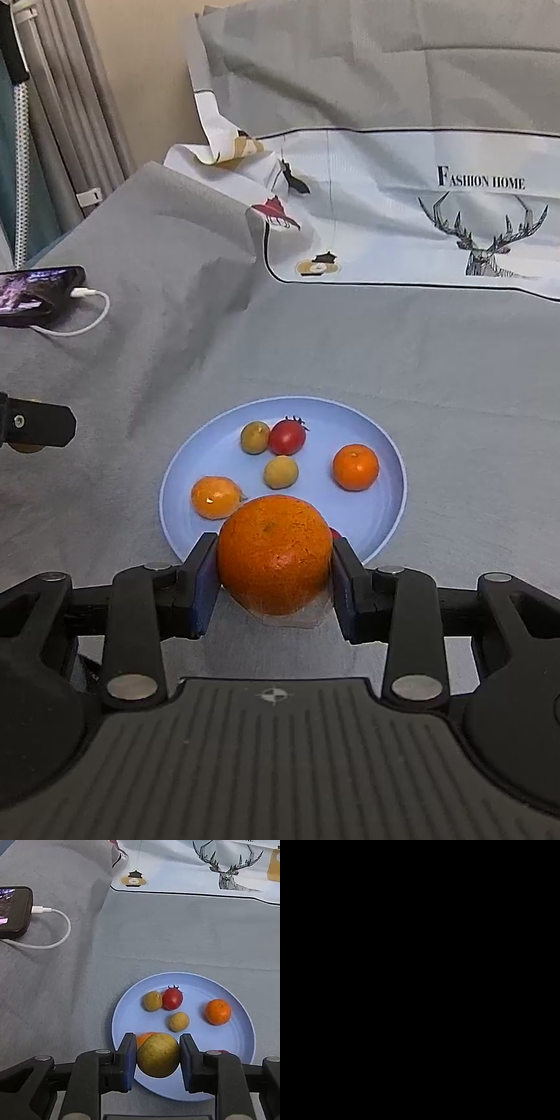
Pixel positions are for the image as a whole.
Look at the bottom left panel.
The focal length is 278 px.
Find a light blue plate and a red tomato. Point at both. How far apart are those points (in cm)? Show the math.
Light blue plate: at (236, 998), depth: about 41.1 cm
Red tomato: at (172, 998), depth: about 39.8 cm
Gap in the image plane: about 9.9 cm
Depth gap = 41.1 - 39.8 = 1.3 cm
Total distance = sqrt(gap in the image plane^2 + depth gap^2) = sqrt(9.9^2 + 1.3^2) = 10.0 cm
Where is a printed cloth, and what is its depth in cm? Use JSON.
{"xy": [242, 854], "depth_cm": 66.1}
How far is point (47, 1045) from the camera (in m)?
0.277
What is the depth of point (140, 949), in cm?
48.5
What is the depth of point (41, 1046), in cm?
26.5
